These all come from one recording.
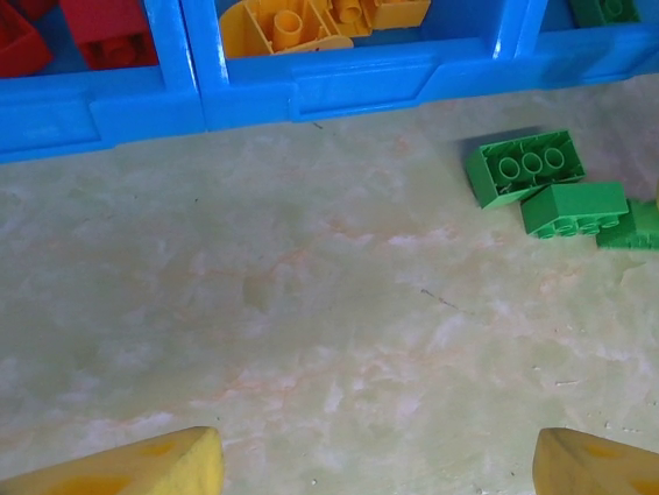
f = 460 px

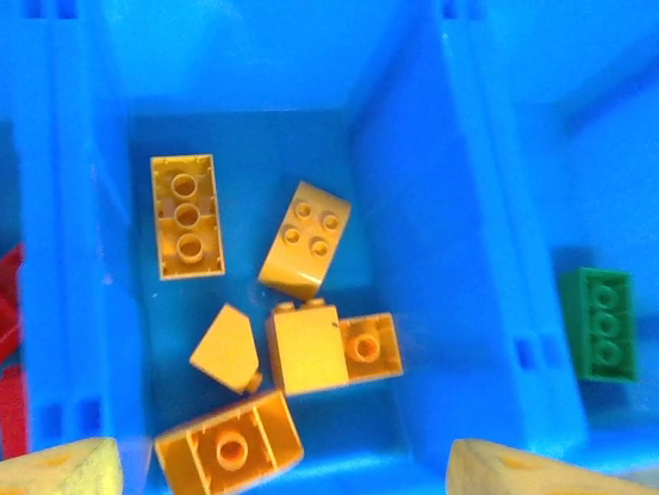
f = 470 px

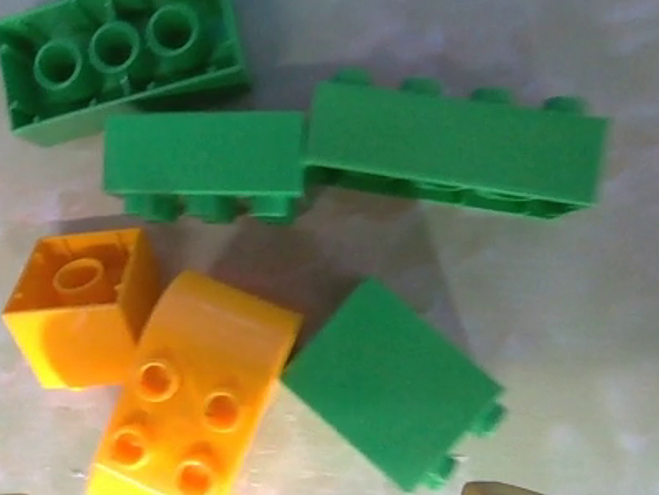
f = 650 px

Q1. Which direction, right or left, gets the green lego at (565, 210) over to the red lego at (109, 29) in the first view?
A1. left

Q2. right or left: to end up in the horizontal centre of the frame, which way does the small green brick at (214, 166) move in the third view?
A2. right

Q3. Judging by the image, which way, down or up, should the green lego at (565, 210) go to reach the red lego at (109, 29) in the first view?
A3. up

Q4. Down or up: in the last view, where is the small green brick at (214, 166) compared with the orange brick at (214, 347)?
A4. up

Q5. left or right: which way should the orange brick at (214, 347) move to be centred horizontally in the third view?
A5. right

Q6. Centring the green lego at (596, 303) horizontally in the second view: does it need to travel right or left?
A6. left

